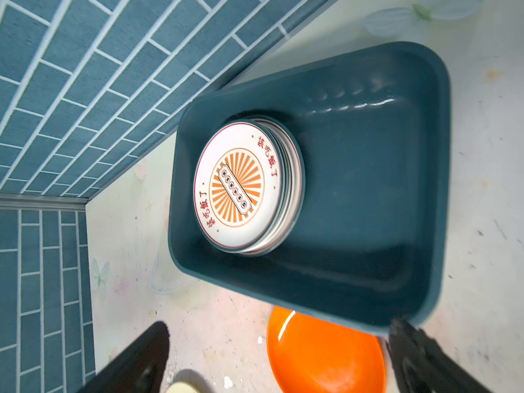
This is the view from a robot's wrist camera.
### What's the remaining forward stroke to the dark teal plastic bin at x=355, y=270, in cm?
In the pointing direction, the distance still to close between the jaws and the dark teal plastic bin at x=355, y=270 is 15.0 cm.

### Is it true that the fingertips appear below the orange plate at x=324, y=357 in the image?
No.

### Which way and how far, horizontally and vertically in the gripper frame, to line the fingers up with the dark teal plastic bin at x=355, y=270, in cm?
The alignment correction needed for the dark teal plastic bin at x=355, y=270 in the gripper frame is 10.1 cm right and 10.7 cm down.

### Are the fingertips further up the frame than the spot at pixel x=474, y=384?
Yes.

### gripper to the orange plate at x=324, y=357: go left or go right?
Relative to the gripper, the orange plate at x=324, y=357 is on the right.

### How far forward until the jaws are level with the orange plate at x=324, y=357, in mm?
The remaining forward travel before the fingers are even with the orange plate at x=324, y=357 is 112 mm.

